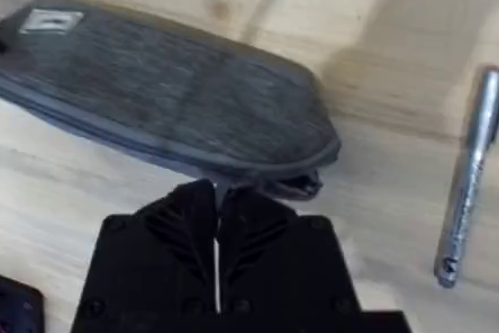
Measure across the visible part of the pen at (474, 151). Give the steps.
Physical span: about 14.0 cm
Edges: (439, 283), (498, 68)
Span in the image = sqrt((498 - 439)^2 + (283 - 68)^2) = 223 px
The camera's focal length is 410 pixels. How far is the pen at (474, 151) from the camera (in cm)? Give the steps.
Depth = focal length * physical span / span in the image = 410 * 14.0 / 223 = 25.7 cm
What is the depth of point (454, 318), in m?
0.289
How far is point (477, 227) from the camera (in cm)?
26.2
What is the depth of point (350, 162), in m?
0.272
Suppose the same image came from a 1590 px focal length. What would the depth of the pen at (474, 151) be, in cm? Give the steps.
Depth = focal length * physical span / span in the image = 1590 * 14.0 / 223 = 99.8 cm
